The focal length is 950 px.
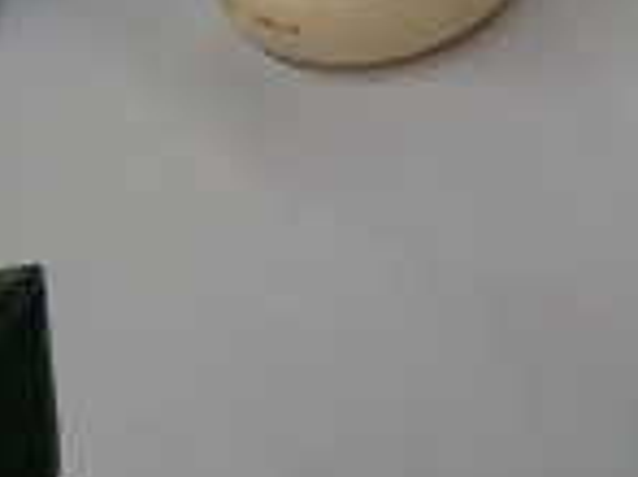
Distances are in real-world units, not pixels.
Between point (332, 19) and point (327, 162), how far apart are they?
4.3 cm

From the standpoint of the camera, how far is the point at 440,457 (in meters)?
0.203

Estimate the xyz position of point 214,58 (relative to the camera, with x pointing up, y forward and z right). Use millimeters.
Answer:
(60, 317, -33)

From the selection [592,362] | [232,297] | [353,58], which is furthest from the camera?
[353,58]

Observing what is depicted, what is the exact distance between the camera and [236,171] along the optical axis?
0.278 meters

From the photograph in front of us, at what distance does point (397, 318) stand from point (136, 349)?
0.066 m

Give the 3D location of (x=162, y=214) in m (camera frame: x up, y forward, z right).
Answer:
(0.007, 0.272, -0.043)

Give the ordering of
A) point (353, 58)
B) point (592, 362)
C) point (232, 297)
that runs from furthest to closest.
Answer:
point (353, 58)
point (232, 297)
point (592, 362)

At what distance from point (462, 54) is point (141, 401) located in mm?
144

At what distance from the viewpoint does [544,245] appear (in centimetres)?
23.5

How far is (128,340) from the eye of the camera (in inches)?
9.60

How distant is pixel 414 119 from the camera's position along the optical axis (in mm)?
276

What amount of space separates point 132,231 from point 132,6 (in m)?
0.115

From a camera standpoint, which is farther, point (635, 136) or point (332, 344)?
point (635, 136)

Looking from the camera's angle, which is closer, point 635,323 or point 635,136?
point 635,323

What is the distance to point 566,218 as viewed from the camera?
0.239 meters

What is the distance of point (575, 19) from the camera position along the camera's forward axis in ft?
0.961

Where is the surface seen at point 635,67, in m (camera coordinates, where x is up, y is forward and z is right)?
(0.051, 0.272, 0.094)

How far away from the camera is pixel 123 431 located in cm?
22.6

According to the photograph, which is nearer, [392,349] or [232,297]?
[392,349]

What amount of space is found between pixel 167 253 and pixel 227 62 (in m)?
0.082

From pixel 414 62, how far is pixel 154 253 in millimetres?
100

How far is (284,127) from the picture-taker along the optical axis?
0.286m
